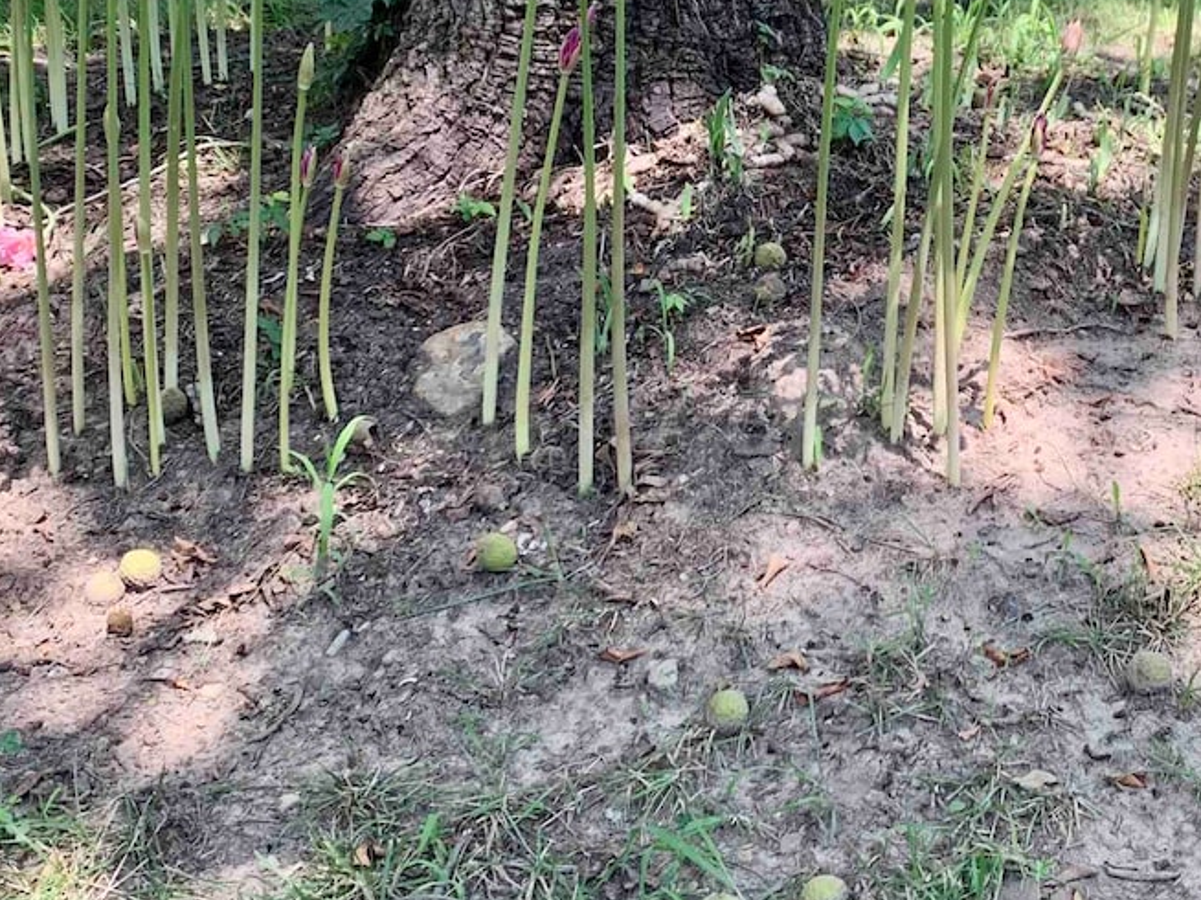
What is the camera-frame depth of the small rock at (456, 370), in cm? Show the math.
Edges: (481, 322), (433, 413)
Physical size parallel to the image plane ≈ 13.8 cm
Size in the image = sqrt((481 - 433)^2 + (413 - 322)^2) = 103 px
Focal length ≈ 1990 px
Distance = focal length * physical size / size in the image = 1990 * 13.8 / 103 = 266.6 cm
